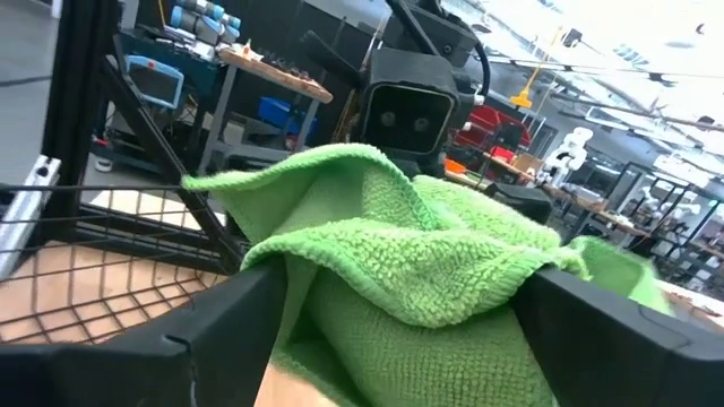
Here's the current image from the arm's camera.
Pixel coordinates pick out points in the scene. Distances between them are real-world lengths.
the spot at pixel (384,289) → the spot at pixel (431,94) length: 13 centimeters
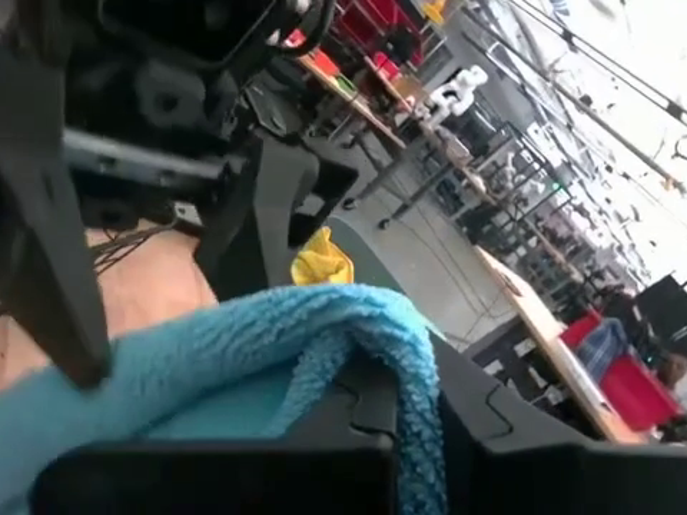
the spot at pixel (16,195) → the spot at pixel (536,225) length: 536 centimeters
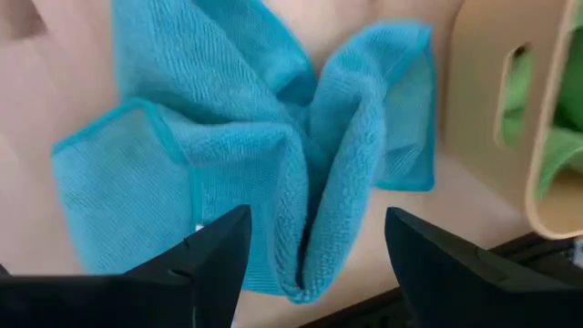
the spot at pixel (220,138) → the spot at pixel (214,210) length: 5 centimeters
